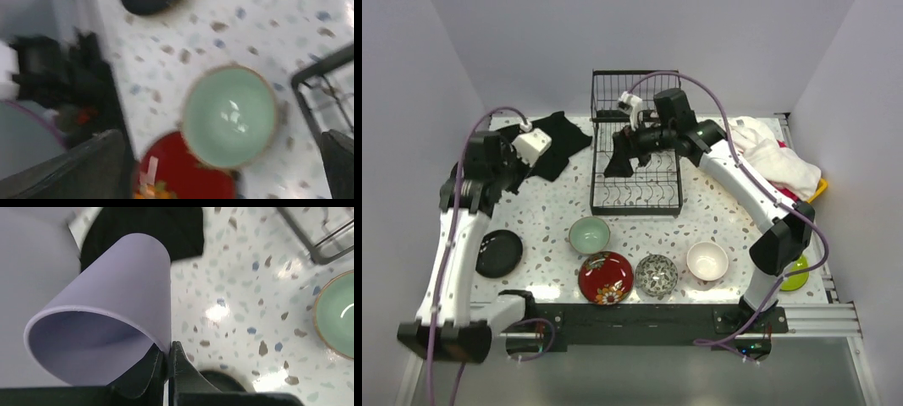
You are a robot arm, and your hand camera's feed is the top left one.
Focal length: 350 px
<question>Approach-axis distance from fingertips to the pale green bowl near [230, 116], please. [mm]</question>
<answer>about 179 mm</answer>
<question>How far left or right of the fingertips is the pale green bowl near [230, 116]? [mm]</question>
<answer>right: 8 mm</answer>
